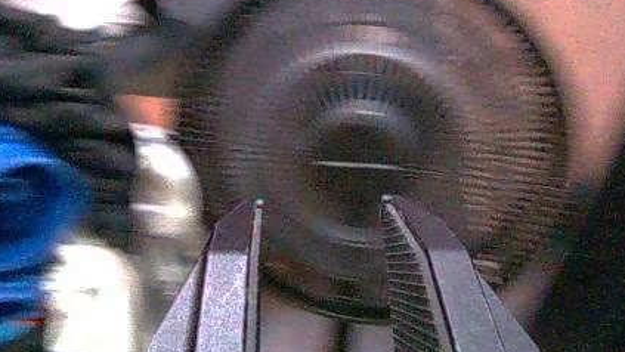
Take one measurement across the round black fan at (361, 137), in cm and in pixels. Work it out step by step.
True span: about 29.2 cm
Edges: (203, 183), (552, 82)
Span in pixels = sqrt((552 - 203)^2 + (183 - 82)^2) = 363 px
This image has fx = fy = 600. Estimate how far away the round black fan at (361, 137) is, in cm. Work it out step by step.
Depth = focal length * true span / span in pixels = 600 * 29.2 / 363 = 48.3 cm
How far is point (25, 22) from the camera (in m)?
0.354
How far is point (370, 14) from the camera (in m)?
0.456
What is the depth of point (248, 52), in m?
0.486
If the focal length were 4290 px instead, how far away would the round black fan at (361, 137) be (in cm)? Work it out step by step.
Depth = focal length * true span / span in pixels = 4290 * 29.2 / 363 = 345.1 cm
